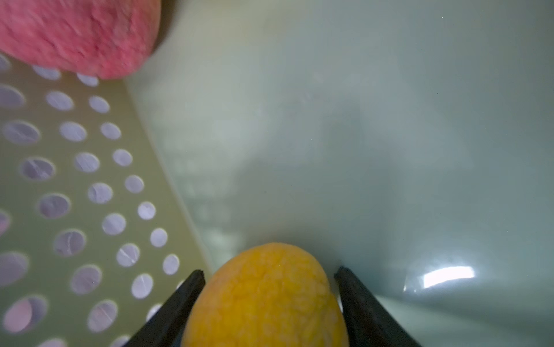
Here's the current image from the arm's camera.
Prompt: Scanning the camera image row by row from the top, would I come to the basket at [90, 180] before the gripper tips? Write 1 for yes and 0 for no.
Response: 1

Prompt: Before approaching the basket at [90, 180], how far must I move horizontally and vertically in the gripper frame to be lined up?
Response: 3.8 inches to the left, 1.5 inches up

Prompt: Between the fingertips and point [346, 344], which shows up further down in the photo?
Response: point [346, 344]

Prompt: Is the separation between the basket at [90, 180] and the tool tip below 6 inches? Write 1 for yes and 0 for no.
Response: 1

